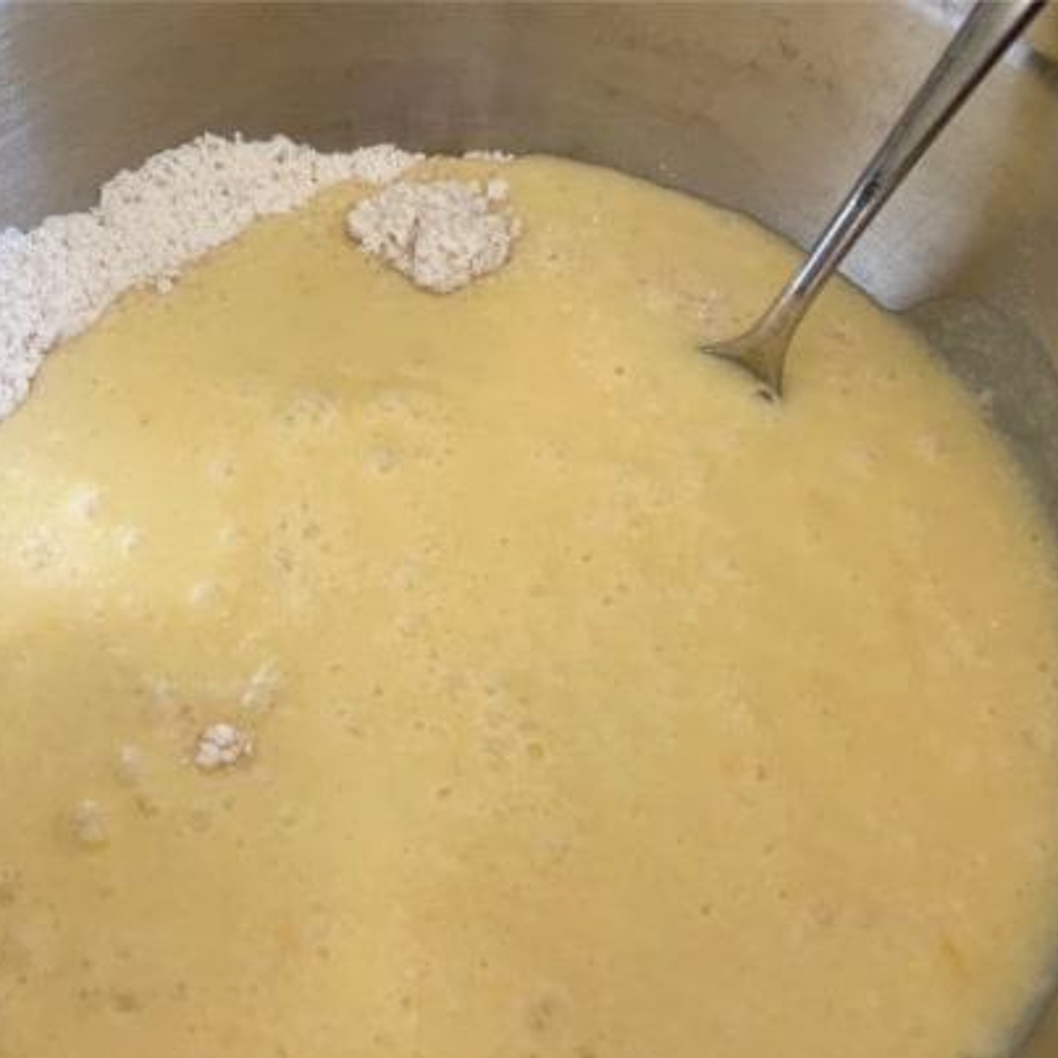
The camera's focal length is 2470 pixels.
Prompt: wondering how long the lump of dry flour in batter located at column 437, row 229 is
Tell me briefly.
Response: around 1.2 inches

